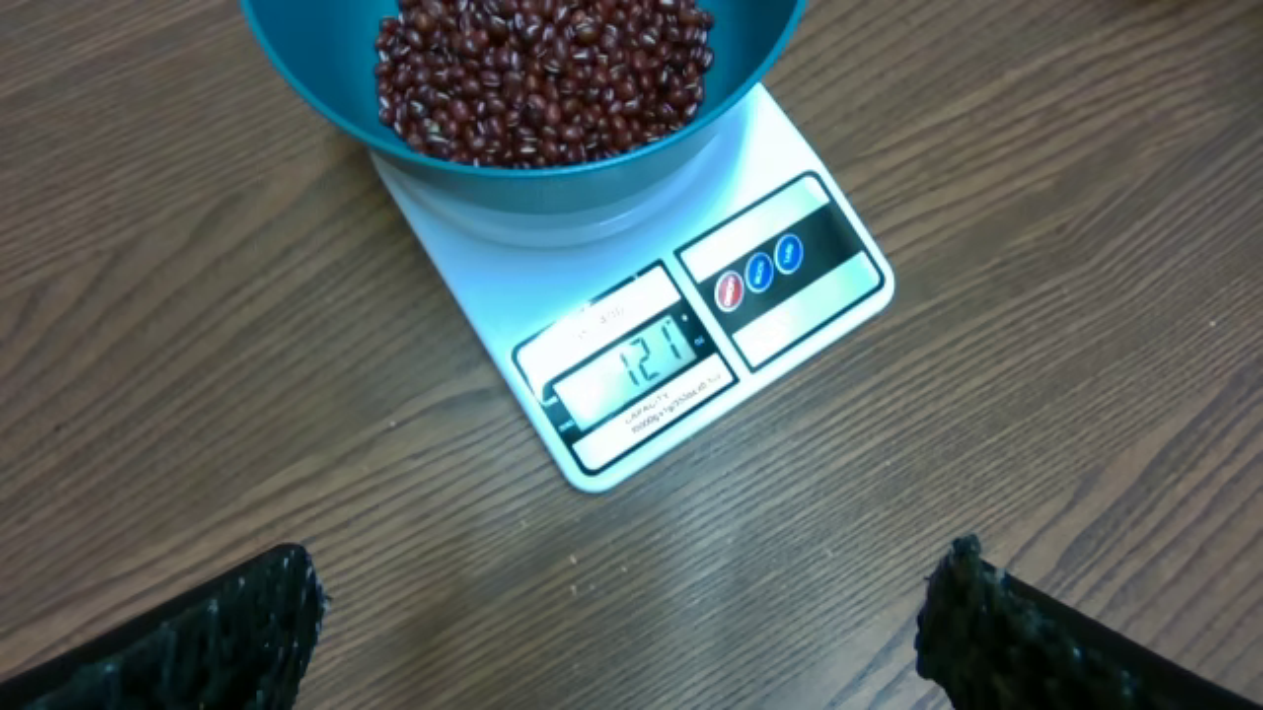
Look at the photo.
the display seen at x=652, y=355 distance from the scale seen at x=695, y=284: 3 cm.
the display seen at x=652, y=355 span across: 2 cm.
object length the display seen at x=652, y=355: 5 cm.
